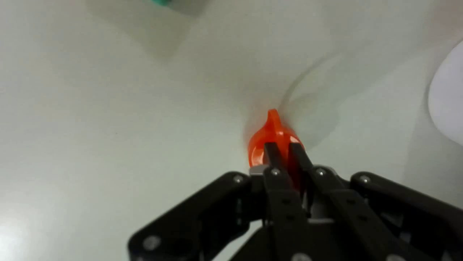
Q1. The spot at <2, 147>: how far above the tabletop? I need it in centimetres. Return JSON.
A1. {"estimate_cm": 0.0}

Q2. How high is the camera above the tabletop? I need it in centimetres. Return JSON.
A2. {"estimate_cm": 19.3}

